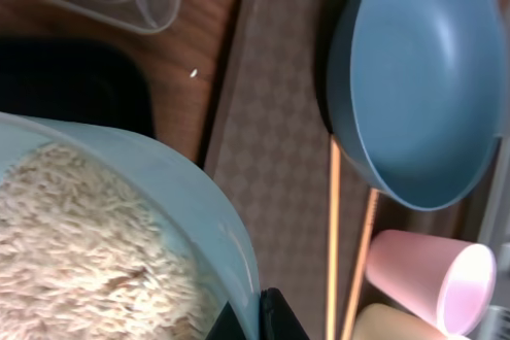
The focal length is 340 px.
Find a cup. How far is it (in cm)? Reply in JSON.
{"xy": [432, 271], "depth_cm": 25.4}
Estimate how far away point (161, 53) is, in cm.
20.0
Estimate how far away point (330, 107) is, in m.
0.245
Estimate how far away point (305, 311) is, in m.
0.293
